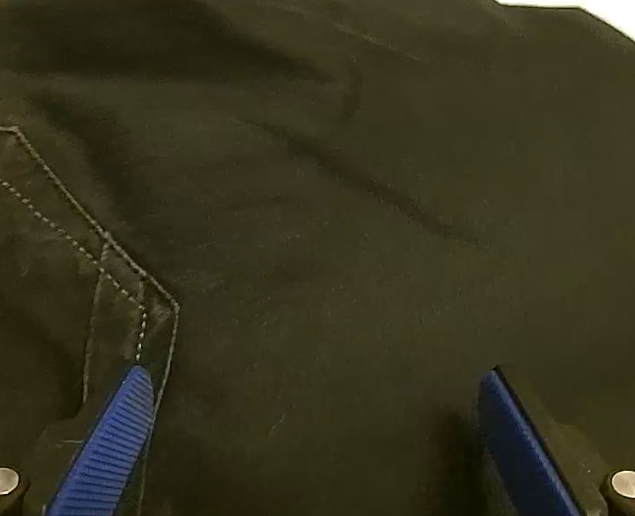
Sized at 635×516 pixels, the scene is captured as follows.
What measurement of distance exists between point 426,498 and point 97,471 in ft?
0.293

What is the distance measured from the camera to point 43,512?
0.220 ft

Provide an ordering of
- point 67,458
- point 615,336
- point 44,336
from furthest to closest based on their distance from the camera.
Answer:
point 615,336 → point 44,336 → point 67,458

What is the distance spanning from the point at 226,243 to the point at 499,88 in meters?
0.138

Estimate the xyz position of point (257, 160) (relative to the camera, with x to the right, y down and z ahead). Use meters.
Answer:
(-0.019, -0.030, 0.168)

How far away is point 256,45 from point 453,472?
0.153m

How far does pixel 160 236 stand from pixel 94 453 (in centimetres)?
7.5

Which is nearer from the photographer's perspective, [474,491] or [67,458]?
[67,458]

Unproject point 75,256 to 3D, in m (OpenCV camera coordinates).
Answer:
(-0.067, 0.000, 0.140)

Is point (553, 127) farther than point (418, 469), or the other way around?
point (553, 127)

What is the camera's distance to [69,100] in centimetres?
15.8

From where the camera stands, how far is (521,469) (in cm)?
9.4

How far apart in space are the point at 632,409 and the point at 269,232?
14.5 centimetres

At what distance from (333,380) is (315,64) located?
11.1 centimetres

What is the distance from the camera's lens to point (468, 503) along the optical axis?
13.8cm

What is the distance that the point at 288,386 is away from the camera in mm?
140

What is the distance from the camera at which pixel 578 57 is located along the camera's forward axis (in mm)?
242

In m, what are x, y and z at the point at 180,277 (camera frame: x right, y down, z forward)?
(-0.037, 0.005, 0.146)

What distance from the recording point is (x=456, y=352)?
15.9cm

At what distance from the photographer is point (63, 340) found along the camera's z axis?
129 mm

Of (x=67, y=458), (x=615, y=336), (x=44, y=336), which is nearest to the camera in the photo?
(x=67, y=458)

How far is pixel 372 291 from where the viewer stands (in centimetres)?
16.1

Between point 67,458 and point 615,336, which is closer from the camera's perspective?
point 67,458
